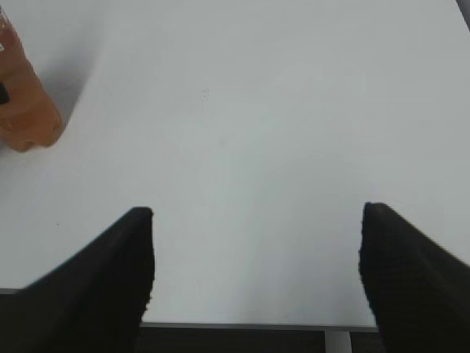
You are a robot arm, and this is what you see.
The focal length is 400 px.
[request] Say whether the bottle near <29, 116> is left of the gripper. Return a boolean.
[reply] true
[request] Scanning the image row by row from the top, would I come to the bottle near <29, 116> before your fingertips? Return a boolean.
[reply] true
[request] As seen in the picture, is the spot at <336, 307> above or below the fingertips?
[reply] below
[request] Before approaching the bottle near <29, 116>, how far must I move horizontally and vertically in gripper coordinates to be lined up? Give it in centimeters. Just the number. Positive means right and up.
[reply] [-22.3, -6.0]
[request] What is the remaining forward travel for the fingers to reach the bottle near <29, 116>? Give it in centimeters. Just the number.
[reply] 28.6
